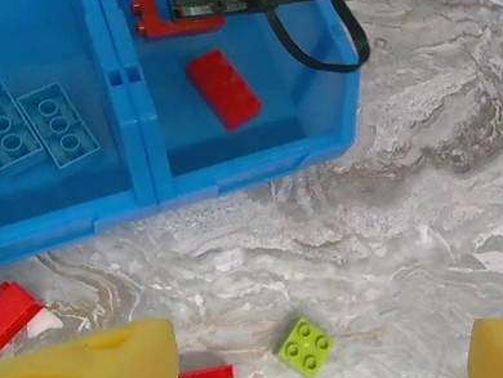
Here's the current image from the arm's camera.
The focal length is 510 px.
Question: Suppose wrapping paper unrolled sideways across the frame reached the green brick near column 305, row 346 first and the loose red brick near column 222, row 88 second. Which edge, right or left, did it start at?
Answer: Right

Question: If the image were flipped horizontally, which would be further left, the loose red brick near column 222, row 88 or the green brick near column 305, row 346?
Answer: The green brick

